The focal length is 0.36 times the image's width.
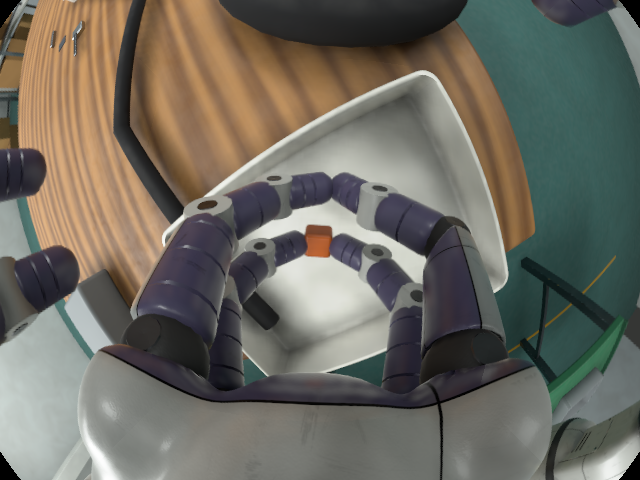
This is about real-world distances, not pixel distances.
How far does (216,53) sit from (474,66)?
336 mm

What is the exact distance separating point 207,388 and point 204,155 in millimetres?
281

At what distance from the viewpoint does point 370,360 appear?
1405 millimetres

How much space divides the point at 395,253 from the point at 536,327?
85.66 inches

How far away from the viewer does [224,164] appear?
25.7 cm

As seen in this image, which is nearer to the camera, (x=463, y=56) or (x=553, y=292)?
(x=463, y=56)

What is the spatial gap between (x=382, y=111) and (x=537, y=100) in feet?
5.243

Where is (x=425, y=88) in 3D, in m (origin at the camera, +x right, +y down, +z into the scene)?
(0.100, -0.143, 0.170)

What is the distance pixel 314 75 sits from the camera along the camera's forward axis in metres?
0.218

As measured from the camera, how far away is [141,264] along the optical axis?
1.028 ft

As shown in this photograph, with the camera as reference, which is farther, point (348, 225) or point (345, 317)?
point (345, 317)

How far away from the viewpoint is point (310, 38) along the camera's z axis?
170mm

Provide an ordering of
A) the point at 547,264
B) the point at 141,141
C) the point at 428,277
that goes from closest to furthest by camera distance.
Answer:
the point at 428,277, the point at 141,141, the point at 547,264

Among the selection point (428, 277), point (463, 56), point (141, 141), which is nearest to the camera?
point (428, 277)

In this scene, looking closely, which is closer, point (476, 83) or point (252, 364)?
point (476, 83)

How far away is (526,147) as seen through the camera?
904 millimetres

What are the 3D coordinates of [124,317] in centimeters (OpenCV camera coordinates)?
(-38.6, 15.3, 32.3)

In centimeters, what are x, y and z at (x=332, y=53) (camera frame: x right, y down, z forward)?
(1.5, -21.7, 20.7)

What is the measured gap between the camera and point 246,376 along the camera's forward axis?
1560 mm

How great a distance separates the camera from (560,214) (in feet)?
3.236

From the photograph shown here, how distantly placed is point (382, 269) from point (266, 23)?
264mm

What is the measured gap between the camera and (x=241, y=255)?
17.5cm

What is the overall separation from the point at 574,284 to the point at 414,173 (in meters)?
2.391
